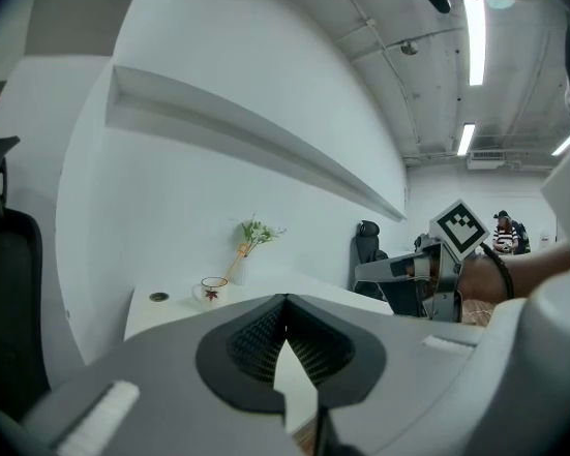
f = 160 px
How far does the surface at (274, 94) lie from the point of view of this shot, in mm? Approx. 582 mm.
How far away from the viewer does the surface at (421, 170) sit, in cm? Approx. 350 cm.
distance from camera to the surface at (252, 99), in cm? Approx. 51 cm.
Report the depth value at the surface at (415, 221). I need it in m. Approx. 3.68 m.
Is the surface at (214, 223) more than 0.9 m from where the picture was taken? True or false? False.
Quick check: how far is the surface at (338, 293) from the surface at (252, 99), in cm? Approx. 91 cm.
